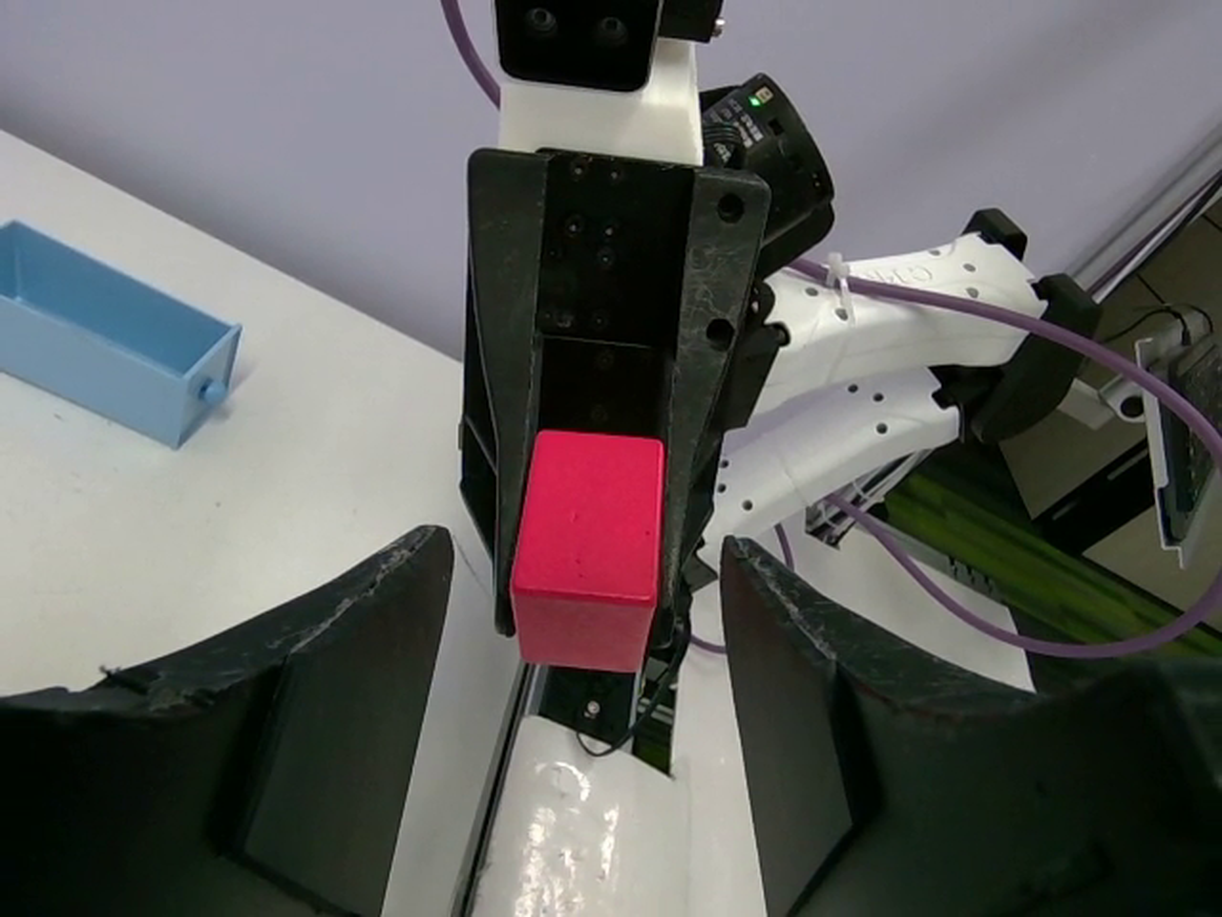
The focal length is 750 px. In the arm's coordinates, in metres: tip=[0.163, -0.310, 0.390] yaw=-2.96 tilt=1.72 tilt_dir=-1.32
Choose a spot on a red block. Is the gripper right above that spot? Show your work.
Red block: at (587, 564)
Going straight down, the gripper lands at: (560, 577)
Offset right in the picture ≈ 0.005 m
Offset up in the picture ≈ 0.003 m
Picture right, in the arm's axes = (cos(yaw), sin(yaw)) = (cos(-2.96), sin(-2.96)) = (-0.984, -0.181)
Picture up, in the arm's axes = (-sin(yaw), cos(yaw)) = (0.181, -0.984)
Move = offset right × picture right + offset up × picture up = 0.005 × (-0.984, -0.181) + 0.003 × (0.181, -0.984) = (-0.004, -0.004) m
New position = tip + move = (0.163, -0.310) + (-0.004, -0.004) = (0.159, -0.314) m
Distance to move = √((-0.004)² + (-0.004)²) = 0.006 m
Lined up (within 0.02 m)? 0.006 < 0.02, so yes
